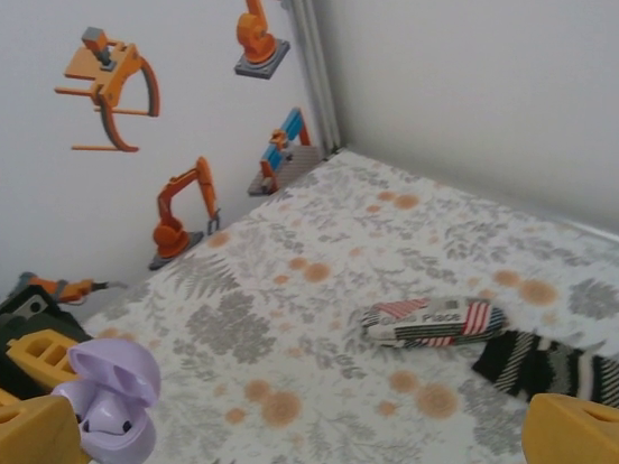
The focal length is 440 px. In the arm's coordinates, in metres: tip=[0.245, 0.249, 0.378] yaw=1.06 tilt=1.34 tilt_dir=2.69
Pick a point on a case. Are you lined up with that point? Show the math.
Case: at (113, 420)
Spot straight below the gripper: below the picture
Offset right in the picture ≈ -0.086 m
Offset up in the picture ≈ 0.038 m
Picture right, in the arm's axes = (cos(yaw), sin(yaw)) = (cos(1.06), sin(1.06)) = (0.489, 0.872)
Picture up, in the arm's axes = (-sin(yaw), cos(yaw)) = (-0.872, 0.489)
Move = offset right × picture right + offset up × picture up = -0.086 × (0.489, 0.872) + 0.038 × (-0.872, 0.489) = (-0.075, -0.056) m
Target = tip + move = (0.245, 0.249) + (-0.075, -0.056) = (0.170, 0.193) m
Length of the move = √((-0.075)² + (-0.056)²) = 0.094 m
Lined up (within 0.02 m)? 0.094 ≥ 0.02, so no
